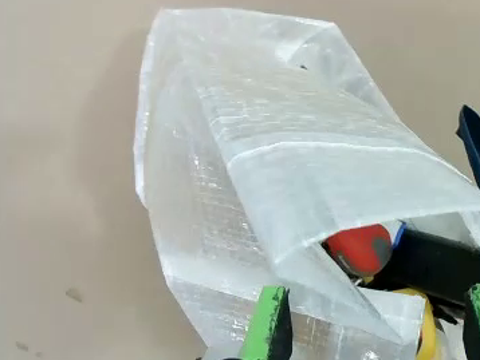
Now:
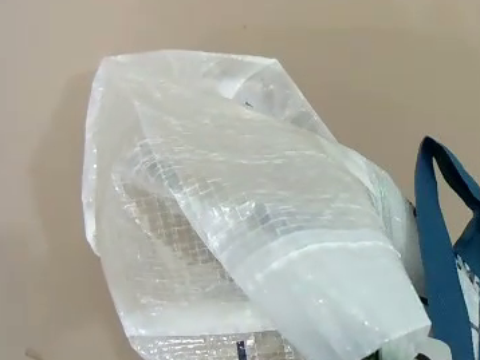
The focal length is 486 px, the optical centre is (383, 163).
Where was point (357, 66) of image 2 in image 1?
[416, 39]
